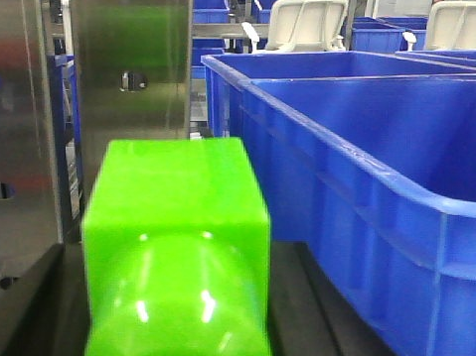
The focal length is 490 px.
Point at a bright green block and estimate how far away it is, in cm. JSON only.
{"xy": [177, 218], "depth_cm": 8.6}
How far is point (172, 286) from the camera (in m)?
0.078
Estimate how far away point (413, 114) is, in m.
0.611
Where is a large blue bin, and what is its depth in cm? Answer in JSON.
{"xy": [381, 218], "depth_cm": 24.0}
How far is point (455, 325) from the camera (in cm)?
20.2
